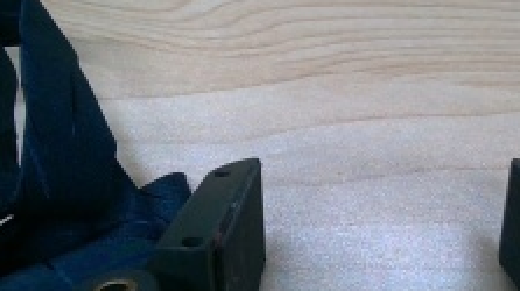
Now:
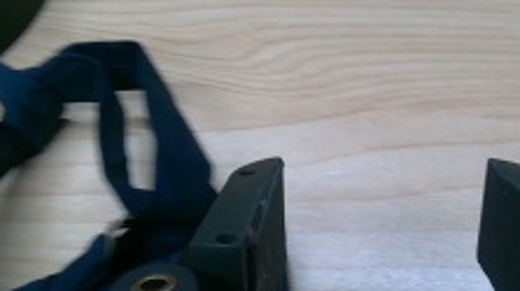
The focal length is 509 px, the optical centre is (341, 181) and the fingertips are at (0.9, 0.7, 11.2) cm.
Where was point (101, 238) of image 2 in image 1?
out of view
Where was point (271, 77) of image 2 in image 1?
[205, 33]
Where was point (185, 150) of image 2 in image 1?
[91, 123]
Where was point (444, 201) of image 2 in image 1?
[411, 186]
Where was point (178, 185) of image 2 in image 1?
[78, 167]
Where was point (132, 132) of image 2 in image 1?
[22, 99]
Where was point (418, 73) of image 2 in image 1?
[382, 30]
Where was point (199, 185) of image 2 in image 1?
[104, 166]
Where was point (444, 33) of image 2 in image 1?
out of view
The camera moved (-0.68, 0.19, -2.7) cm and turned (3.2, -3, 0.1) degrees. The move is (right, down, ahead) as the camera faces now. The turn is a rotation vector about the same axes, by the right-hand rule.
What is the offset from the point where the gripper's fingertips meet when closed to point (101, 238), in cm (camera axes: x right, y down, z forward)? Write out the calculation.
Same point in image 1: out of view, so can't triangulate
Depth ≈ 10.5 cm
Right of the camera = (x - centre x) * depth / focal length = (101 - 341) * 10.5 / 509 = -5.0 cm
Down from the camera = (y - centre y) * depth / focal length = (238 - 181) * 10.5 / 509 = 1.2 cm
Offset = (right, down, depth) - fingertips = (-5.0, 1.2, 10.5) - (0.9, 0.7, 11.2) = (-5.9, 0.5, -0.7) cm
Between the fingers? no
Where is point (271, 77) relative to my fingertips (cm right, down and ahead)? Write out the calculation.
Same point in image 1: (205, 33)
Lens distortion: small
Corrected for the turn = (205, 33) rotated by (-3.2, 3, -0.1) degrees = (235, 65)
Parallax in x = 235 - 271 = -36 px
Pixels from centre = 235 - 341 = -106 px
Depth = (focal length * move right - pixels from centre * move ahead) / parallax = (509 * (-0.68) - (-106) * (-2.7)) / (-36) = (-346.12 - 286.2) / (-36) = -632.32 / (-36) = 17.6 cm
Right of the camera = (x - centre x) * depth / focal length = (271 - 341) * 17.6 / 509 = -2.4 cm
Down from the camera = (y - centre y) * depth / focal length = (77 - 181) * 17.6 / 509 = -3.6 cm
Offset = (right, down, depth) - fingertips = (-2.4, -3.6, 17.6) - (0.9, 0.7, 11.2) = (-3.3, -4.3, 6.4) cm
Between the fingers? no
